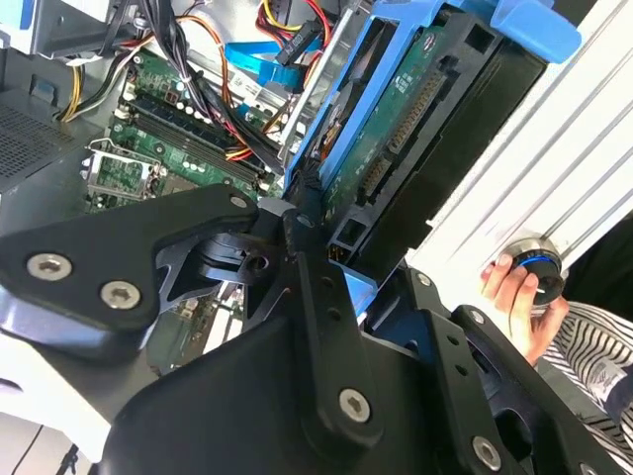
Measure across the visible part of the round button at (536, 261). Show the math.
True size ≈ 7.6 cm
Opposite edges: (522, 238), (557, 297)
Apparent size = √((557 - 522)² + (297 - 238)²) = 69 px
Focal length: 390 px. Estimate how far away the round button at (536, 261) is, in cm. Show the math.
Distance = focal length × true size / apparent size = 390 × 7.6 / 69 = 43.0 cm
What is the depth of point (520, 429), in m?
0.091
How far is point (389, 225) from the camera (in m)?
0.113
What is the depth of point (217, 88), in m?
0.377
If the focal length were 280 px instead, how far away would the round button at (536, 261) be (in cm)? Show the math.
Distance = focal length × true size / apparent size = 280 × 7.6 / 69 = 30.8 cm
